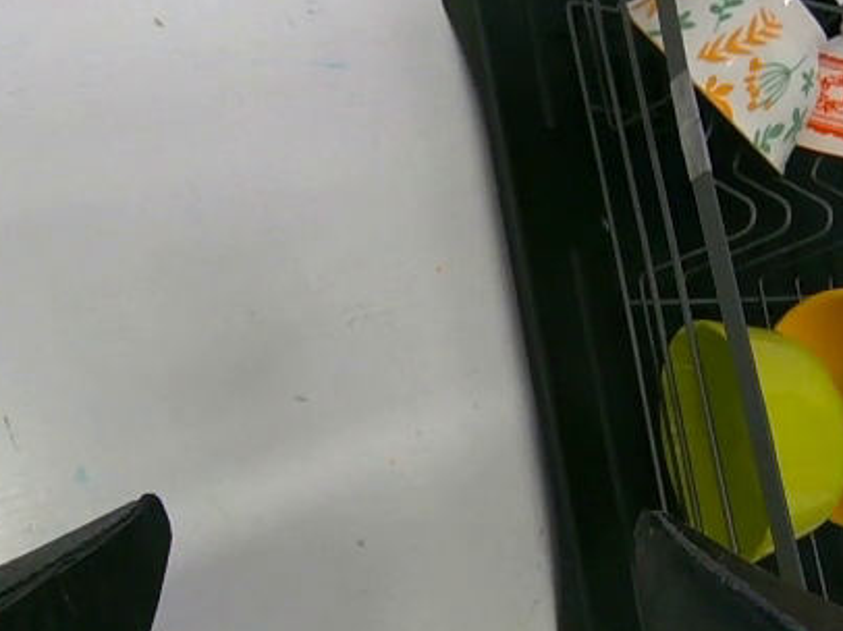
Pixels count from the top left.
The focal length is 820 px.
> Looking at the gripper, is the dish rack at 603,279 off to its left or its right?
Relative to my fingers, the dish rack at 603,279 is on my right.
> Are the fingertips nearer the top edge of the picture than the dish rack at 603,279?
No.
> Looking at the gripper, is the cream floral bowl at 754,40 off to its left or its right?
Relative to my fingers, the cream floral bowl at 754,40 is on my right.
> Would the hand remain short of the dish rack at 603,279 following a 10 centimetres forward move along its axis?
Yes.
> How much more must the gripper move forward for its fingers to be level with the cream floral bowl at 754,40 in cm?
The forward offset of the cream floral bowl at 754,40 from the gripper's fingertips along the gripper's pointing direction is 28.2 centimetres.
